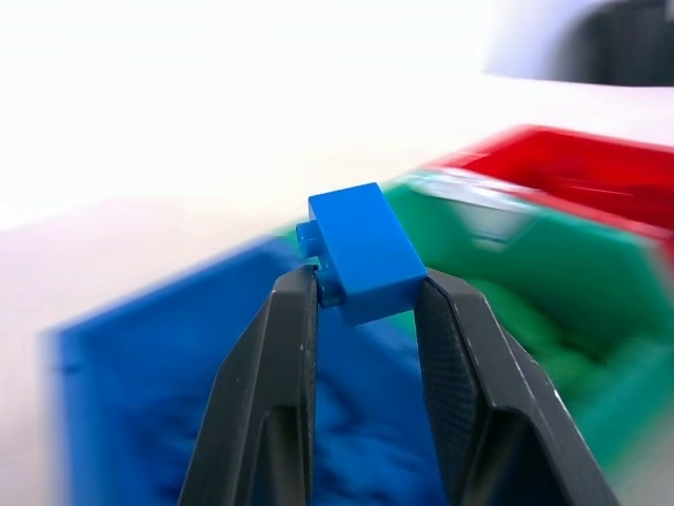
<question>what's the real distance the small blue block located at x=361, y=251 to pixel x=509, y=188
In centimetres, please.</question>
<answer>Around 21.0 centimetres, point to point.</answer>
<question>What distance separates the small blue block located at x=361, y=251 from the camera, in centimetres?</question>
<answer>Roughly 9.5 centimetres.</answer>
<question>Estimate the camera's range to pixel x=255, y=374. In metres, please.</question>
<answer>Looks like 0.062 metres.</answer>
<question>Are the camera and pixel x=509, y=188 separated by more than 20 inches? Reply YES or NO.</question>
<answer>NO.</answer>
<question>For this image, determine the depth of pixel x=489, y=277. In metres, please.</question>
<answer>I'd estimate 0.270 metres.</answer>
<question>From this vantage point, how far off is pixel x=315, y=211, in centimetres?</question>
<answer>The camera is 10.4 centimetres from pixel x=315, y=211.</answer>
